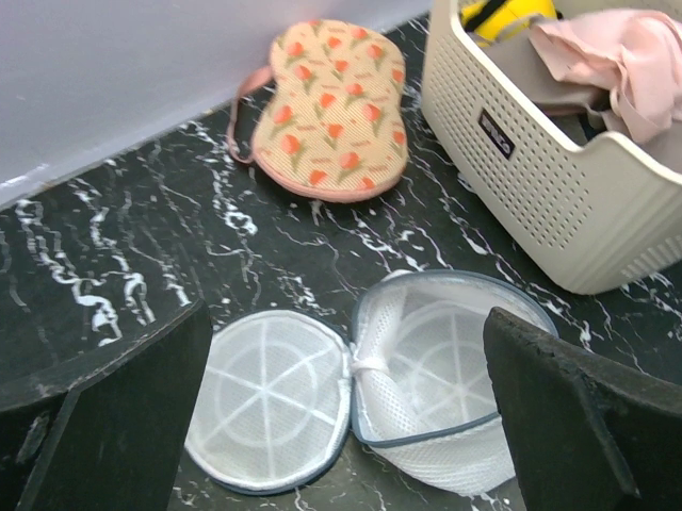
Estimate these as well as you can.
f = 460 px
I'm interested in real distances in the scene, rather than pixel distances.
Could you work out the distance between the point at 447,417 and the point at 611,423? approx. 0.353 meters
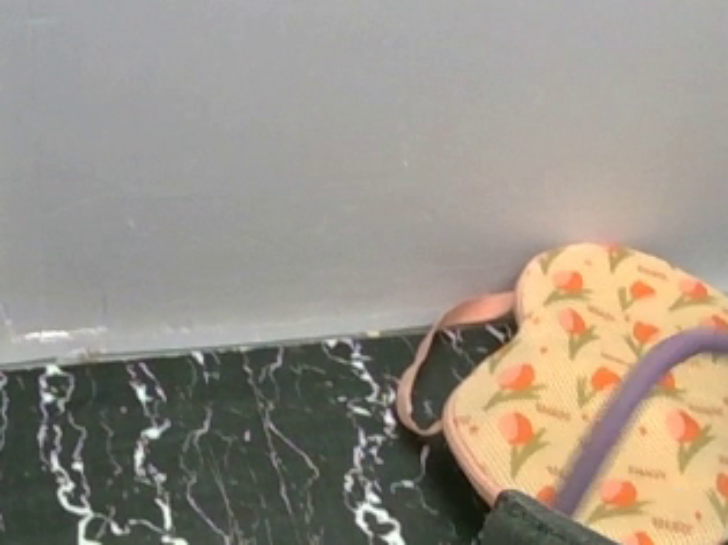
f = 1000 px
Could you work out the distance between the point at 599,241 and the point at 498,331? approx. 0.111 meters
